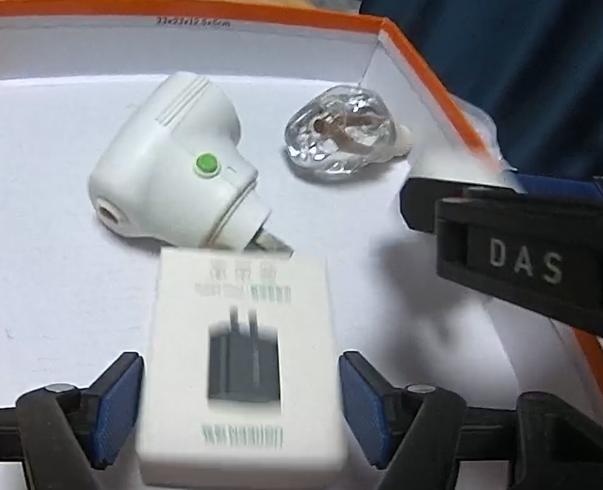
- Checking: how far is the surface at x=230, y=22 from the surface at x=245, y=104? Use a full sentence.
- The surface at x=230, y=22 and the surface at x=245, y=104 sit about 44 mm from each other.
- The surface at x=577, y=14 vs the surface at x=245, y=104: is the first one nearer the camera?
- No
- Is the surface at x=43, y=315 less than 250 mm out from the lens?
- Yes
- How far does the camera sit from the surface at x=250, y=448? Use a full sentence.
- The range from the camera to the surface at x=250, y=448 is 122 mm.
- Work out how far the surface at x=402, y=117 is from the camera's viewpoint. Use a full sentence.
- The camera sees the surface at x=402, y=117 at a depth of 280 mm.
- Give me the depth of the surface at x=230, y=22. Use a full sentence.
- The depth of the surface at x=230, y=22 is 255 mm.
